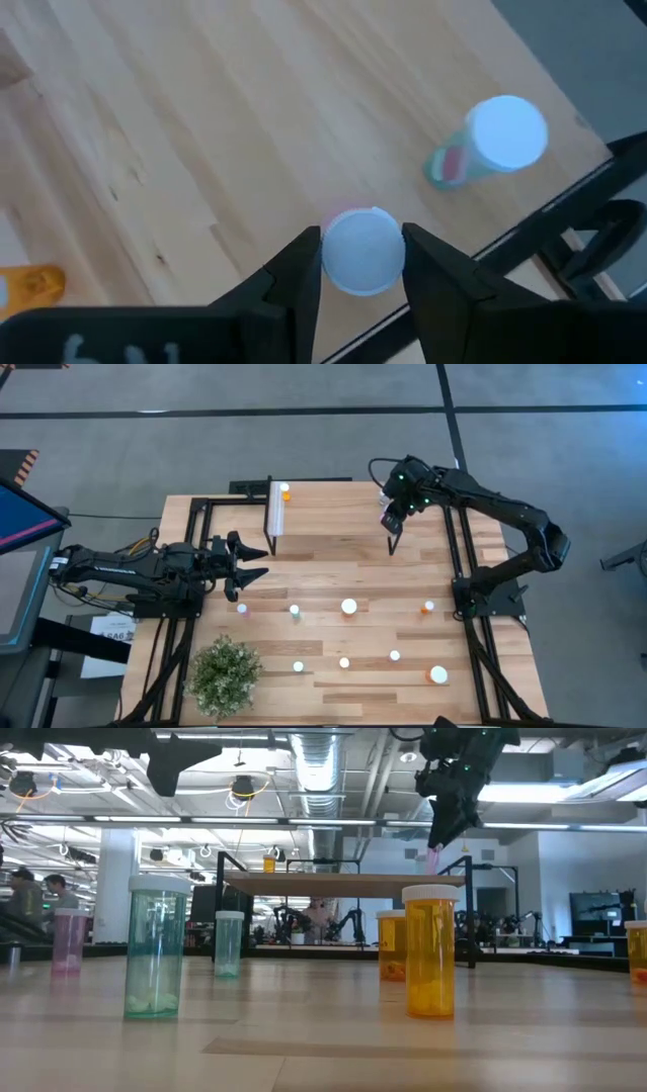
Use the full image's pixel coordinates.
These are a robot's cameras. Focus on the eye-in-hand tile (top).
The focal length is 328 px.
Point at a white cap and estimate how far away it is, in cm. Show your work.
Position in the image: (362, 250)
Opposite edges: (358, 209), (368, 295)
Size in the image = √((368 - 358)² + (295 - 209)²) = 87 px
True size ≈ 2.6 cm
Depth = focal length × true size / size in the image = 328 × 2.6 / 87 = 9.8 cm
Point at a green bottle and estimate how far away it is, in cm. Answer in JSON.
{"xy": [487, 142], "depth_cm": 11.1}
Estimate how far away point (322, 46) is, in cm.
18.1
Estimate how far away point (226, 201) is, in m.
0.17
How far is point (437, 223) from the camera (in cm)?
16.5
